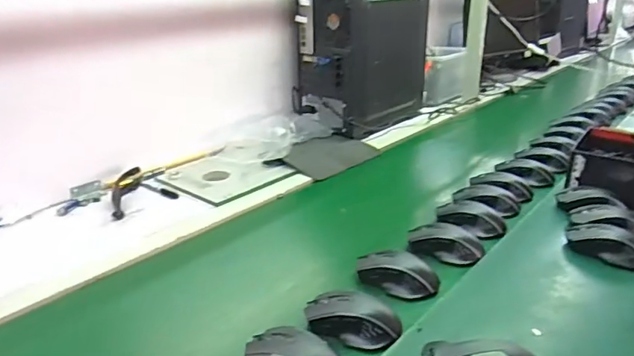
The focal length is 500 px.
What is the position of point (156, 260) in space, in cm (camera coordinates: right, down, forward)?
(-23.4, 12.1, 74.1)

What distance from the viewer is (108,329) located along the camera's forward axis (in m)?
0.696

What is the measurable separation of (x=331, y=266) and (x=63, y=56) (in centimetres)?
63.1

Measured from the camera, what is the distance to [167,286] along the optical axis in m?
0.744

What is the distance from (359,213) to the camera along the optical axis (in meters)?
0.955

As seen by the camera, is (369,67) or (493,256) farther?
(369,67)

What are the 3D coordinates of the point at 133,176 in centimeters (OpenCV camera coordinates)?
(-37.1, -0.3, 102.1)

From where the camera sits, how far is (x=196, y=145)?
117.4cm

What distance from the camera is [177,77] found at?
1109 mm

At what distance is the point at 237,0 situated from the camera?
1152mm

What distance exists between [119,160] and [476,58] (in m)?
1.092

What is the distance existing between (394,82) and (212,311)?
2.655ft

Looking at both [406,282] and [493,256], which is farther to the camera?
[493,256]

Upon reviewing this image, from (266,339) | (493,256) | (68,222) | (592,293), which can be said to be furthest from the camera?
(68,222)

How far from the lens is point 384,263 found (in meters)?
0.711

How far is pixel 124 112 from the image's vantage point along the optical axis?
3.405 ft

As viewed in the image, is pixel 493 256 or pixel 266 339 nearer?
pixel 266 339

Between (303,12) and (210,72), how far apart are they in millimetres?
278

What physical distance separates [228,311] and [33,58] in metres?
0.577

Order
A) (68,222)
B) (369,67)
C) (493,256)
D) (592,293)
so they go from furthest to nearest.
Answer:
(369,67) → (68,222) → (493,256) → (592,293)

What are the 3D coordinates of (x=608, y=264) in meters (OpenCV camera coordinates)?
(0.435, 0.129, 0.745)

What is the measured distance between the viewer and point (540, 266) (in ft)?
2.429

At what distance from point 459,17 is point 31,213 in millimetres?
1573
